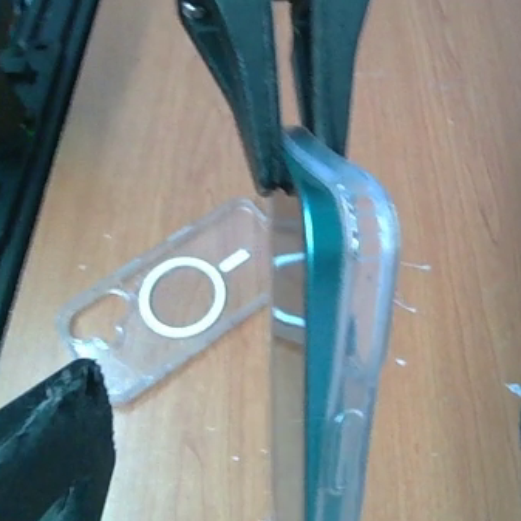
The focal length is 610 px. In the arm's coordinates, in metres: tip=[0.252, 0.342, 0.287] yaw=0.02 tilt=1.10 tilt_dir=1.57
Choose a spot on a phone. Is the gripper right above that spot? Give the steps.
Phone: at (336, 234)
Spot straight below the gripper: (310, 432)
Offset right in the image ≈ 0.005 m
Offset up in the image ≈ 0.031 m
Image right, in the arm's axes = (cos(yaw), sin(yaw)) = (cos(0.02), sin(0.02)) = (1.000, 0.020)
Image up, in the arm's axes = (-sin(yaw), cos(yaw)) = (-0.020, 1.000)
Move = offset right × image right + offset up × image up = 0.005 × (1.000, 0.020) + 0.031 × (-0.020, 1.000) = (0.004, 0.031) m
Target = tip + move = (0.252, 0.342) + (0.004, 0.031) = (0.256, 0.373) m
Distance to move = √(0.004² + 0.031²) = 0.031 m
Lined up (within 0.02 m)? 0.031 ≥ 0.02, so no
